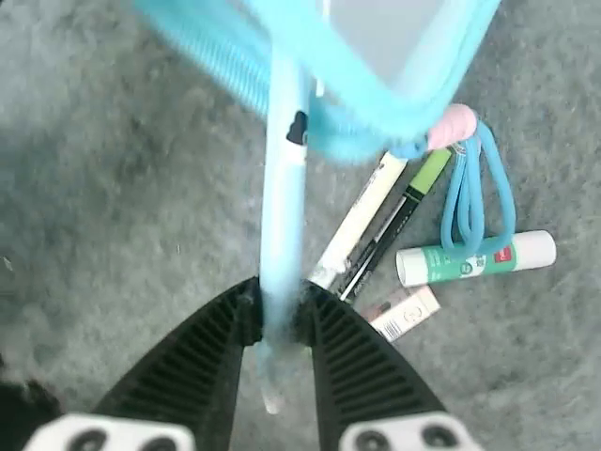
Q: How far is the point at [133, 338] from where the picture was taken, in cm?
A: 24.4 centimeters
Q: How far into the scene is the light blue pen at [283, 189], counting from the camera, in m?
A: 0.117 meters
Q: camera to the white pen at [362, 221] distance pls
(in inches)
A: 8.8 inches
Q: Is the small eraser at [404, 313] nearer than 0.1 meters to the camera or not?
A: no
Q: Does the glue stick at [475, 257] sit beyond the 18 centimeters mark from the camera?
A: yes
